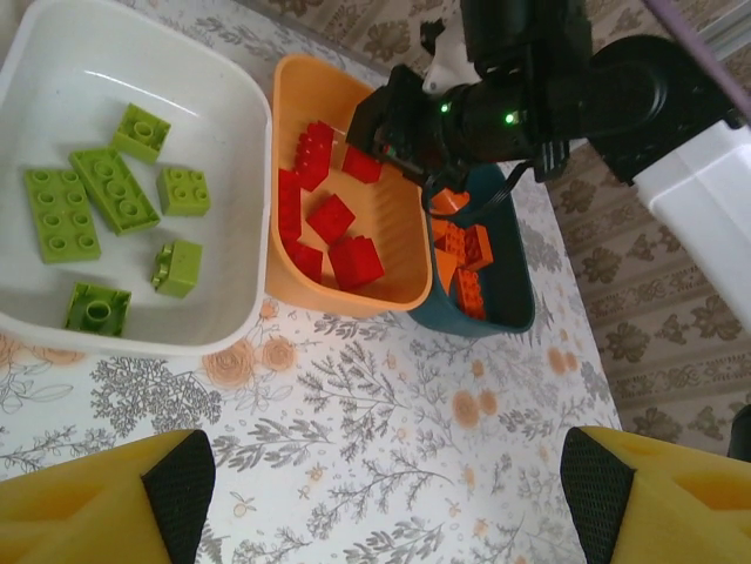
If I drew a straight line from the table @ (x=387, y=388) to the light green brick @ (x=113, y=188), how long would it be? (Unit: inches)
11.0 inches.

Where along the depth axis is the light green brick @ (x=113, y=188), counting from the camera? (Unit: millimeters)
320 millimeters.

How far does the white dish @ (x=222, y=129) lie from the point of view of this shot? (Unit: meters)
0.394 meters.

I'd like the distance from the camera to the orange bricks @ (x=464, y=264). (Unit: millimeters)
553 millimeters.

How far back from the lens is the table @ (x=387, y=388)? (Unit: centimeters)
43.0 centimeters.

